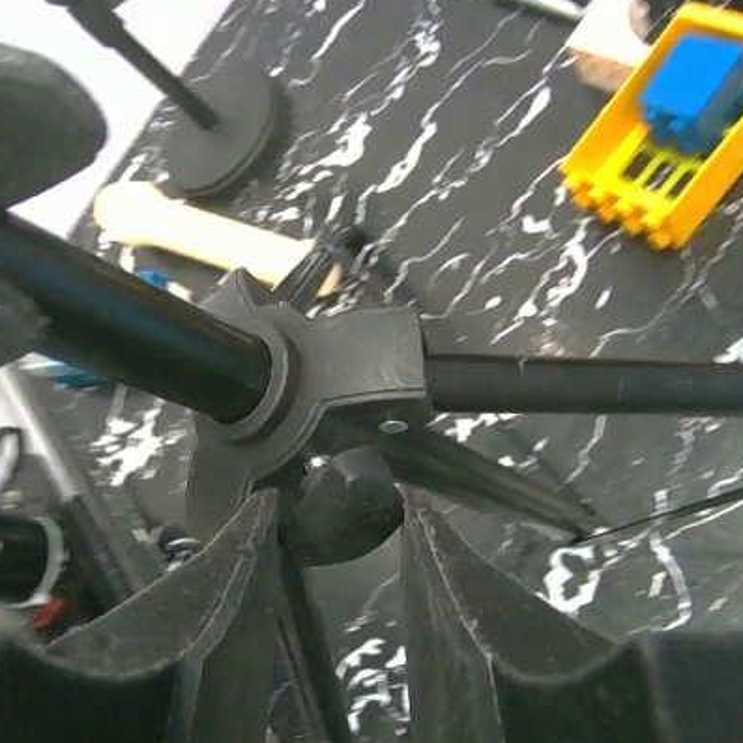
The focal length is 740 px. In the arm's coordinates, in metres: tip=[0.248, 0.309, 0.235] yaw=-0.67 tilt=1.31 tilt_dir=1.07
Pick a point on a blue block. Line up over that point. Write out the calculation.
Blue block: at (699, 92)
Spot straight below the gripper: (341, 511)
Gap right in the image ≈ 0.076 m
Gap up in the image ≈ 0.226 m
Image right, in the arm's axes = (cos(yaw), sin(yaw)) = (cos(-0.67), sin(-0.67)) = (0.784, -0.621)
Image up, in the arm's axes = (-sin(yaw), cos(yaw)) = (0.621, 0.784)
Move = gap right × image right + gap up × image up = 0.076 × (0.784, -0.621) + 0.226 × (0.621, 0.784) = (0.200, 0.130) m
Target = tip + move = (0.248, 0.309) + (0.200, 0.130) = (0.448, 0.439) m
Length of the move = √(0.200² + 0.130²) = 0.239 m
Lined up before moving (within 0.02 m)? 0.239 ≥ 0.02, so no
